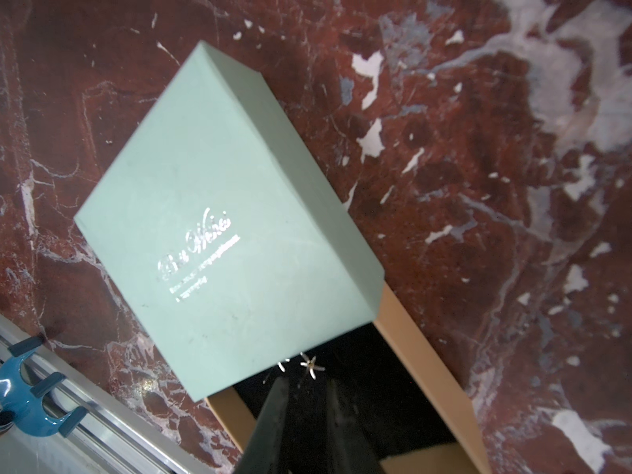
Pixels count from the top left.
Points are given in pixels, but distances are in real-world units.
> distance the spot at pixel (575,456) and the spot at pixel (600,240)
82 millimeters
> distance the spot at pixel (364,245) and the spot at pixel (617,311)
86 millimeters
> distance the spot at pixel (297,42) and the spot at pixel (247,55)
22 millimeters
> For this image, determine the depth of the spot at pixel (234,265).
89 millimeters
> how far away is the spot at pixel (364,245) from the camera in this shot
105 millimeters
